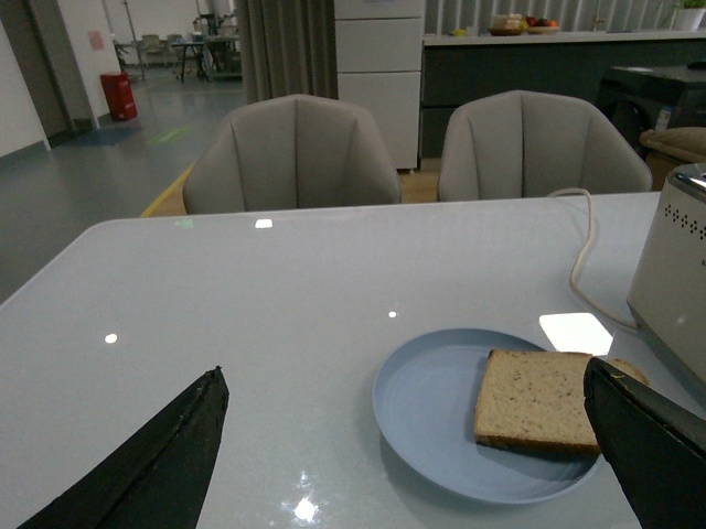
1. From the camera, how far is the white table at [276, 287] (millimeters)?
623 millimeters
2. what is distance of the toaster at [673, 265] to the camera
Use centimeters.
43.5 centimeters
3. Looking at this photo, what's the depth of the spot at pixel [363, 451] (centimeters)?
38.0 centimeters
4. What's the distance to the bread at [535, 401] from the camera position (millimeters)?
380 millimeters
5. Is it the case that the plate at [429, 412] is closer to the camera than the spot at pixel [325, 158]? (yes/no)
Yes
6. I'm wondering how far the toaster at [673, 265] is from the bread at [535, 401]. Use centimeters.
20.8 centimeters
